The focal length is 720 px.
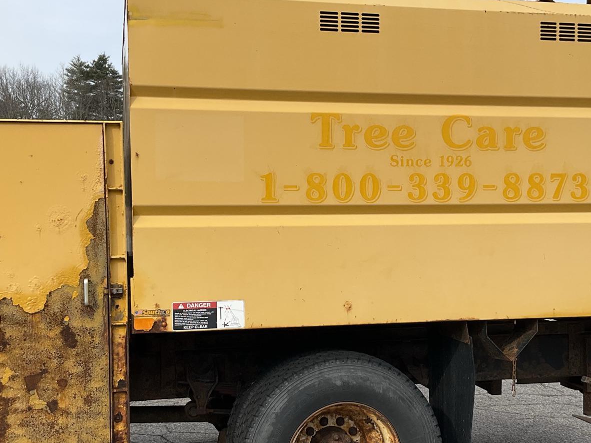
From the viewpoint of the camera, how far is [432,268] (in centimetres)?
363

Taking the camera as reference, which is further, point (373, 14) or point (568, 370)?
point (568, 370)

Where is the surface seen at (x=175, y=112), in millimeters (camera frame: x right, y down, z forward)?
(-559, -504, 3411)

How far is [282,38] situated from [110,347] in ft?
5.52

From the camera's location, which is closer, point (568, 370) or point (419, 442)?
point (419, 442)

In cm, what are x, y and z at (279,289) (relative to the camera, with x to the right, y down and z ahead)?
(-8, 33, 350)

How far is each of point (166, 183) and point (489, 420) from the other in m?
4.06

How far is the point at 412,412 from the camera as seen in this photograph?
145 inches

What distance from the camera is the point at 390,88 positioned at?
11.8 feet

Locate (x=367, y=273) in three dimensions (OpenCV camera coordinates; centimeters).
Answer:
(36, 26, 357)

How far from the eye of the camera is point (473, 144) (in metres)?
3.67

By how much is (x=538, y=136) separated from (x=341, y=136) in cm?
105

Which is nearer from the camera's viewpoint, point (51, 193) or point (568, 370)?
point (51, 193)

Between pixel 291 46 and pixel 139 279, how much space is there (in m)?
1.33

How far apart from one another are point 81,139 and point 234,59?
0.80m

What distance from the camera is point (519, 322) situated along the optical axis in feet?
13.3

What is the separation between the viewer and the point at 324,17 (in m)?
3.56

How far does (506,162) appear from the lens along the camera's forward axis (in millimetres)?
3700

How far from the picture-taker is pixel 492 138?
3.69 metres

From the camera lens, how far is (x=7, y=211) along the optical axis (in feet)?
10.9

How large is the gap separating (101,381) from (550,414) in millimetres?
4477
